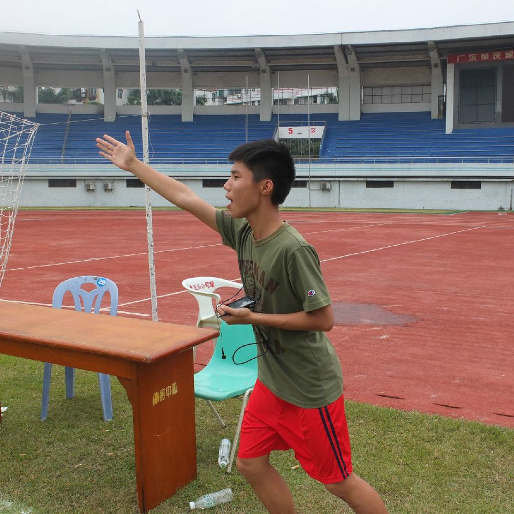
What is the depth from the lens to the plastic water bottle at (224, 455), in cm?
423.0
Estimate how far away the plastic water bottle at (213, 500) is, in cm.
368.0
